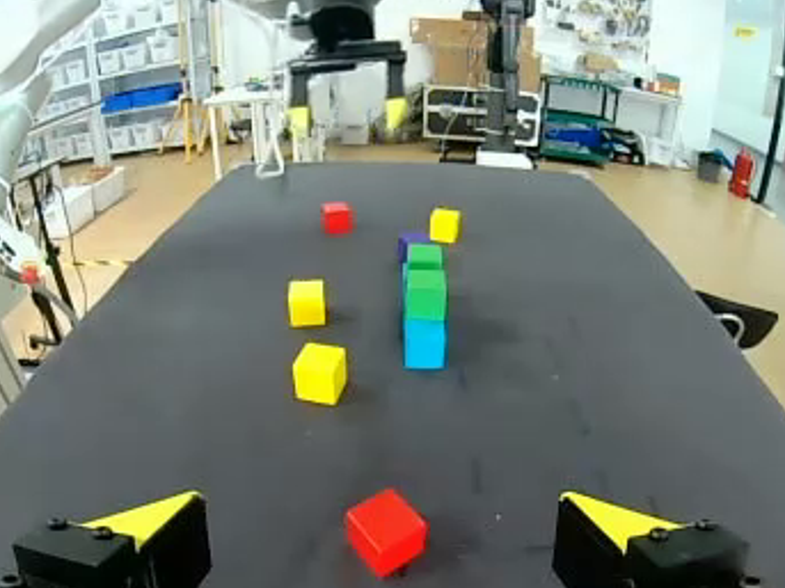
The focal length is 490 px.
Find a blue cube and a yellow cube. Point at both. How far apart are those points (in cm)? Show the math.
Blue cube: pixel (422, 335), depth ≈ 37.1 cm
Yellow cube: pixel (321, 369), depth ≈ 33.2 cm
Gap across the image ≈ 7.5 cm
Depth gap = 37.1 − 33.2 = 3.9 cm
Distance = √(gap across the image² + depth gap²) = √(7.5² + 3.9²) = 8.5 cm
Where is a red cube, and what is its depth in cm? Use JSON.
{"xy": [387, 529], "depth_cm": 22.7}
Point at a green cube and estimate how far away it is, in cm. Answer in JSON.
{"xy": [422, 280], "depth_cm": 37.8}
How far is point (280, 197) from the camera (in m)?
0.705
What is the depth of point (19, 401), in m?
0.323
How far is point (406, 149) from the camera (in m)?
3.893
